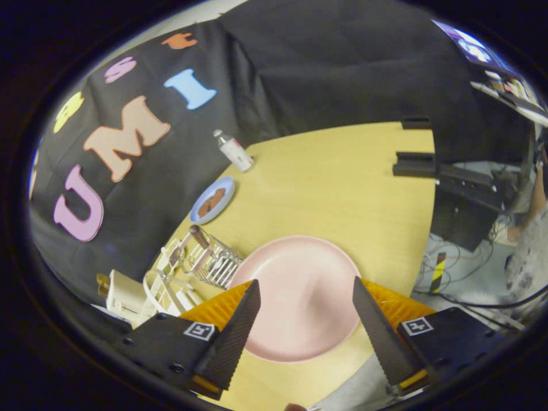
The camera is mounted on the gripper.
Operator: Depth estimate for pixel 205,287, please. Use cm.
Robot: 35.9 centimetres.
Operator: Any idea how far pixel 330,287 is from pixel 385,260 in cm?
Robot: 8.2 centimetres.
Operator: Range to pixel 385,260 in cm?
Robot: 19.4 centimetres.
